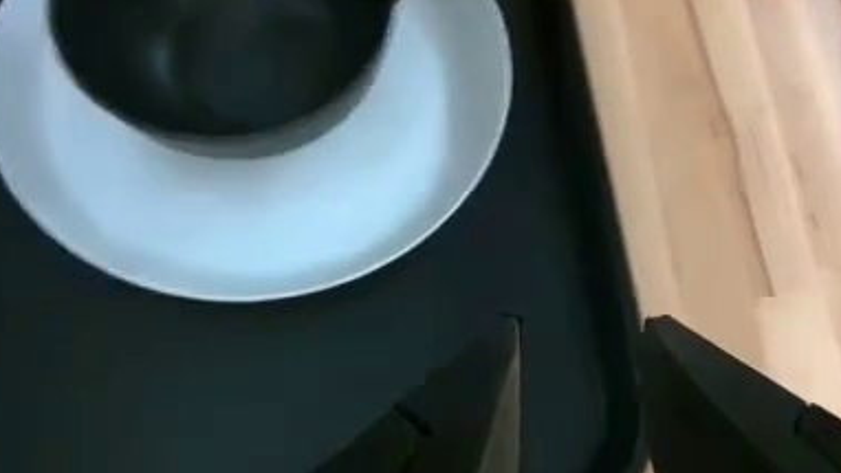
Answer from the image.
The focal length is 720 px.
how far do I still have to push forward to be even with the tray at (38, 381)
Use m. About 0.185 m along the axis.
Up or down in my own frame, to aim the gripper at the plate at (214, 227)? In the gripper frame, pointing straight at the plate at (214, 227) requires the gripper to move down.
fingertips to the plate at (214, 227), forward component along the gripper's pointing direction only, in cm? 23.7 cm or so.
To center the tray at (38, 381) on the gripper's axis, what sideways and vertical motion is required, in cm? In the gripper's own frame, pointing the fingers straight at the tray at (38, 381) calls for a shift of 23.5 cm left and 12.3 cm down.
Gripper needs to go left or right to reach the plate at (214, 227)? Should be left.
